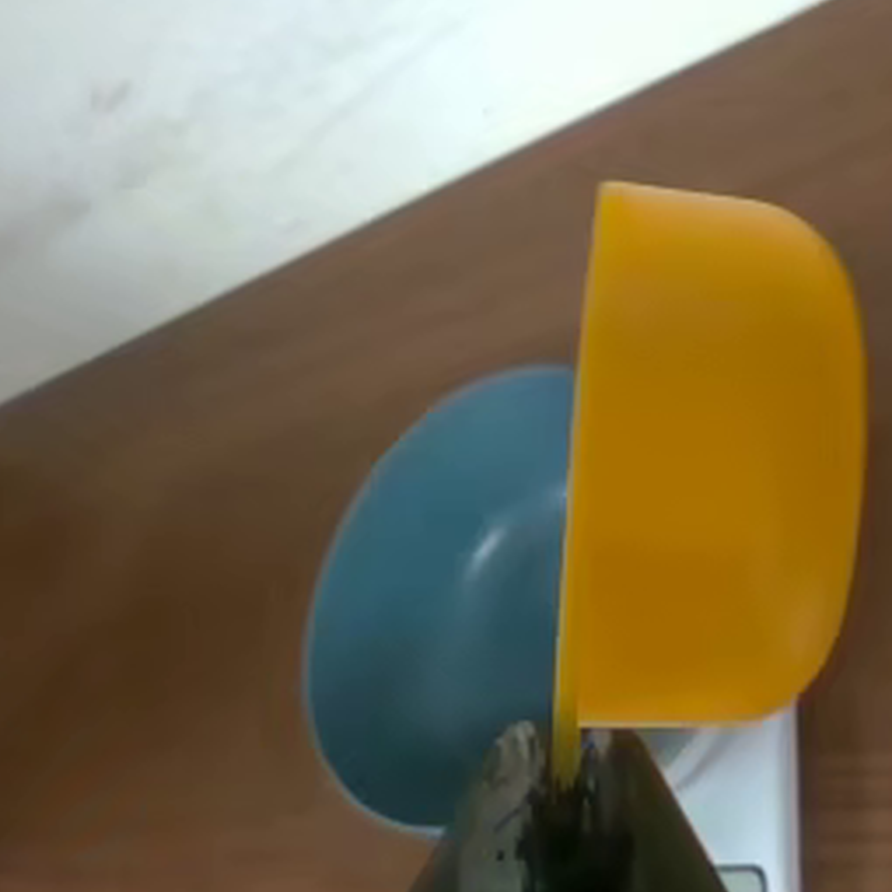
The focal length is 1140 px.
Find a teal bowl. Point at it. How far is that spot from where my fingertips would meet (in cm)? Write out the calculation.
Where the fingertips would meet: at (582, 785), depth: about 9.5 cm
Teal bowl: at (442, 568), depth: about 47.1 cm
Ahead = object depth - fingertip depth = 47.1 - 9.5 = 37.6 cm
Right of the fingertips: about -5.9 cm
Down from the fingertips: about 4.8 cm
Straight-line distance = sqrt(ahead^2 + right^2 + down^2) = sqrt(37.6^2 + (-5.9)^2 + 4.8^2) = 38.4 cm
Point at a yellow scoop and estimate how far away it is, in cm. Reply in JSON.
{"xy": [722, 634], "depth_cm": 9.2}
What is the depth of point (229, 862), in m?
0.559
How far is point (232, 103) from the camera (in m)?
0.688
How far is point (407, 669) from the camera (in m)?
0.454
